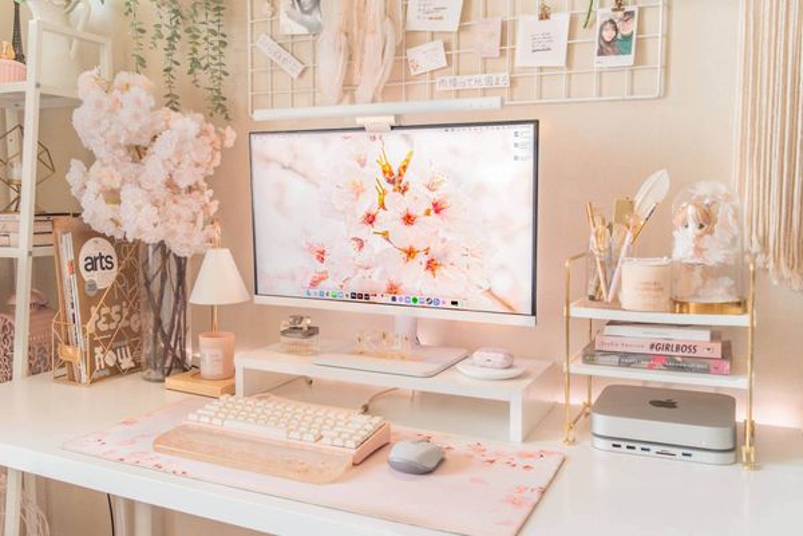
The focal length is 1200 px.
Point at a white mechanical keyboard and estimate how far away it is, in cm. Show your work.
Pixel: (295, 422)
Edge pixels: (193, 412), (388, 436)
Apparent size = √((388 - 193)² + (436 - 412)²) = 196 px
Physical size ≈ 32.9 cm
Distance = focal length · physical size / apparent size = 1200 · 32.9 / 196 = 201.4 cm
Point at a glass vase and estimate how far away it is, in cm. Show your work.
Pixel: (163, 312)
Edge pixels: (161, 243), (163, 379)
Apparent size = √((163 - 161)² + (379 - 243)²) = 136 px
Physical size ≈ 27.7 cm
Distance = focal length · physical size / apparent size = 1200 · 27.7 / 136 = 244.4 cm
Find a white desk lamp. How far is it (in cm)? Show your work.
Pixel: (216, 295)
Edge pixels: (216, 378), (218, 225)
Apparent size = √((218 - 216)² + (378 - 225)²) = 153 px
Physical size ≈ 29.9 cm
Distance = focal length · physical size / apparent size = 1200 · 29.9 / 153 = 234.5 cm
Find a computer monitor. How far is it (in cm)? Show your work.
Pixel: (400, 220)
Edge pixels: (253, 215), (534, 225)
Apparent size = √((534 - 253)² + (225 - 215)²) = 281 px
Physical size ≈ 52.0 cm
Distance = focal length · physical size / apparent size = 1200 · 52.0 / 281 = 222.1 cm
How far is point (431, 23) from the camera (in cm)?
230.0
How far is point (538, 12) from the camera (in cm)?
221.7
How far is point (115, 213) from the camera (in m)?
2.337
